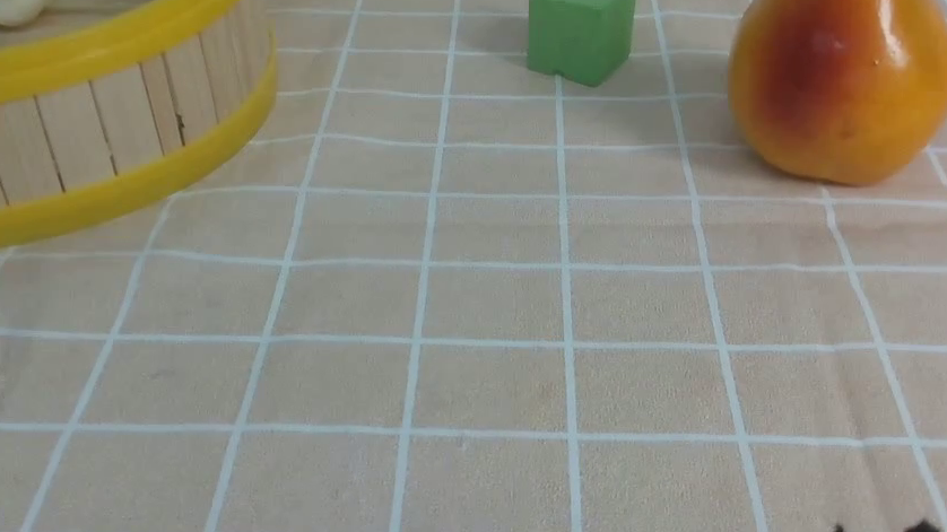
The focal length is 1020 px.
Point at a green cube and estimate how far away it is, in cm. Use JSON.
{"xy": [584, 1], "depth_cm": 42.6}
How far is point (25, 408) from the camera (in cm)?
31.0
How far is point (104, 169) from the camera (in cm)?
36.6
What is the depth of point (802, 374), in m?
0.317
